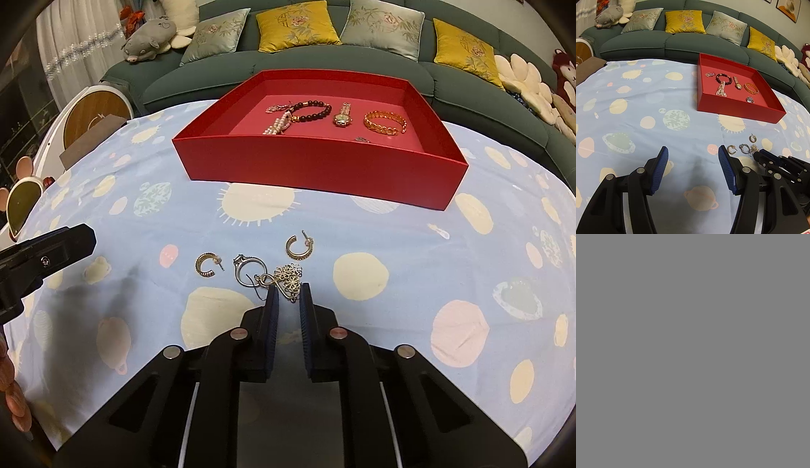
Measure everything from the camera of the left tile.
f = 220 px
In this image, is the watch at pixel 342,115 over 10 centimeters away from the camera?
yes
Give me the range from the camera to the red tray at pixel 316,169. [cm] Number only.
15.7
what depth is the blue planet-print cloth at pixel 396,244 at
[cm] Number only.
13.9
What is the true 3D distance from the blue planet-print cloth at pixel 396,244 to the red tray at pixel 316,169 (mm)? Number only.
79
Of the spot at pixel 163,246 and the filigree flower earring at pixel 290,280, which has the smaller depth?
filigree flower earring at pixel 290,280
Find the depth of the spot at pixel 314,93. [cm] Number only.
30.6
